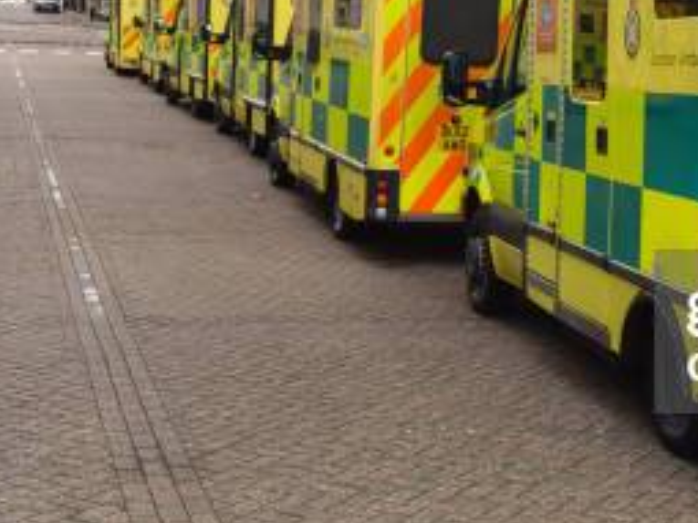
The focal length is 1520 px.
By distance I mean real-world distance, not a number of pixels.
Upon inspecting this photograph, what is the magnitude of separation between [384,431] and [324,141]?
679 centimetres

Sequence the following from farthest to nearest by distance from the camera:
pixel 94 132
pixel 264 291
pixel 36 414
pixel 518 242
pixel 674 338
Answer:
pixel 94 132 > pixel 264 291 > pixel 518 242 > pixel 36 414 > pixel 674 338

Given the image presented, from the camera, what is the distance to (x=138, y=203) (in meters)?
15.0

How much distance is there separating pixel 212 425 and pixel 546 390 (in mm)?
1774

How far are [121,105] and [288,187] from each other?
12.5 metres

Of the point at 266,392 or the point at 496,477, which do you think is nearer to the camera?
the point at 496,477

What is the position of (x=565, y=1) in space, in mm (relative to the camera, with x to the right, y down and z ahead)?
(1107, -1334, 7672)

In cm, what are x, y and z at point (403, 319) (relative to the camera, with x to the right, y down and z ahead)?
(35, 36, 968)

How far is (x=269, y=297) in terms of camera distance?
1036 centimetres

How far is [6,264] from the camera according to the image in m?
11.4

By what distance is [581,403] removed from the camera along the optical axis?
295 inches

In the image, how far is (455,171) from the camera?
11.8 metres

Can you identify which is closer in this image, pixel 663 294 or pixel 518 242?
pixel 663 294

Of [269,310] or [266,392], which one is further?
[269,310]

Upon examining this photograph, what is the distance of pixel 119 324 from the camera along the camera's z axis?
9.34m

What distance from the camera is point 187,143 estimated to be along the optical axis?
2135 cm

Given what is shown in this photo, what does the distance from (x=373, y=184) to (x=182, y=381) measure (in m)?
4.03

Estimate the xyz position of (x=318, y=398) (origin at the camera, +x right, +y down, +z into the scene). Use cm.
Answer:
(-14, 67, 759)

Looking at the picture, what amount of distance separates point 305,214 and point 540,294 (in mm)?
6545

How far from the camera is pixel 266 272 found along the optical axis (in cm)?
1134

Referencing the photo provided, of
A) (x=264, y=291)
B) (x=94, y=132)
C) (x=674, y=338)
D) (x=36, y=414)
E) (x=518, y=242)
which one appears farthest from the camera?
(x=94, y=132)

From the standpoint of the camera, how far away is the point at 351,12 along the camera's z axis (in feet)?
40.5

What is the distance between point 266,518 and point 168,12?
85.0ft
